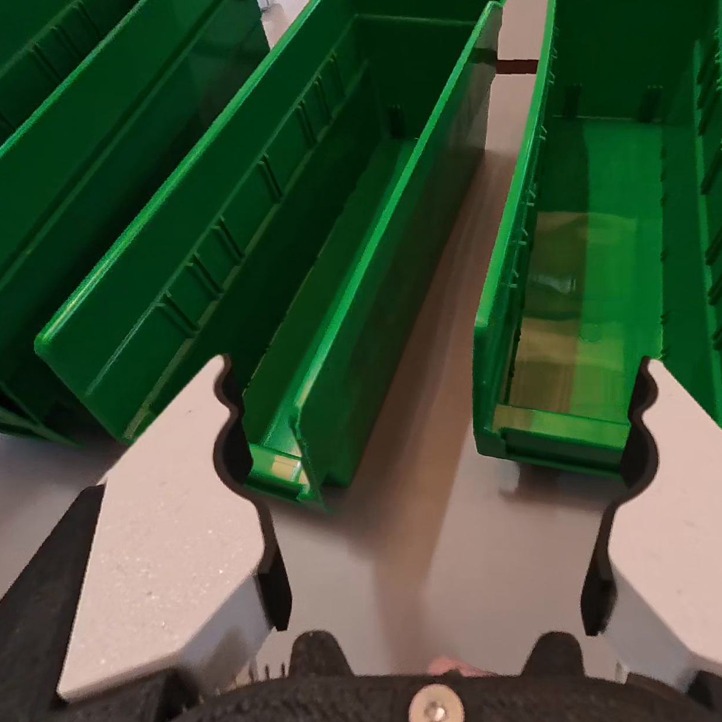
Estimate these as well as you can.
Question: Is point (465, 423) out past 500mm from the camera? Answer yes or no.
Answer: No

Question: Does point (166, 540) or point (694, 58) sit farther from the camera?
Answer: Point (694, 58)

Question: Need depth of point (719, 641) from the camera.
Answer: About 51mm

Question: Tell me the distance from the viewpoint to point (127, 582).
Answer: About 71mm

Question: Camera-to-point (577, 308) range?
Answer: About 256mm

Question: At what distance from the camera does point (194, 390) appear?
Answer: About 115mm

